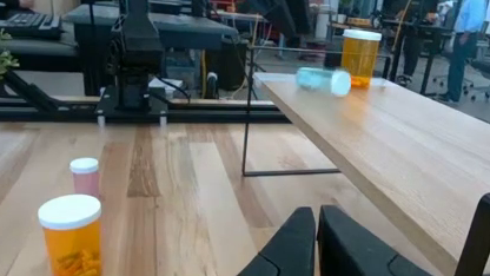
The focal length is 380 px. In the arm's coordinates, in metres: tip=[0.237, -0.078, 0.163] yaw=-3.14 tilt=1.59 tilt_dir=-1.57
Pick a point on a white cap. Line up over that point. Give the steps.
White cap: at (70, 212)
Spot straight below the gripper: below the picture
Gap right in the picture ≈ -0.166 m
Gap up in the picture ≈ 0.170 m
Picture right, in the arm's axes = (cos(yaw), sin(yaw)) = (cos(-3.14), sin(-3.14)) = (-1.000, -0.002)
Picture up, in the arm's axes = (-sin(yaw), cos(yaw)) = (0.002, -1.000)
Move = gap right × picture right + gap up × picture up = -0.166 × (-1.000, -0.002) + 0.170 × (0.002, -1.000) = (0.166, -0.170) m
New position = tip + move = (0.237, -0.078) + (0.166, -0.170) = (0.403, -0.248) m
Distance to move = √(0.166² + (-0.170)²) = 0.238 m
Already lined up (within 0.02 m)? 0.238 ≥ 0.02, so no
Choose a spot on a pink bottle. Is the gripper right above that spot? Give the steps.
Pink bottle: at (83, 166)
Spot straight below the gripper: below the picture
Gap right in the picture ≈ -0.204 m
Gap up in the picture ≈ 0.267 m
Picture right, in the arm's axes = (cos(yaw), sin(yaw)) = (cos(-3.14), sin(-3.14)) = (-1.000, -0.002)
Picture up, in the arm's axes = (-sin(yaw), cos(yaw)) = (0.002, -1.000)
Move = gap right × picture right + gap up × picture up = -0.204 × (-1.000, -0.002) + 0.267 × (0.002, -1.000) = (0.205, -0.267) m
New position = tip + move = (0.237, -0.078) + (0.205, -0.267) = (0.442, -0.345) m
Distance to move = √(0.205² + (-0.267)²) = 0.337 m
Lined up (within 0.02 m)? 0.337 ≥ 0.02, so no
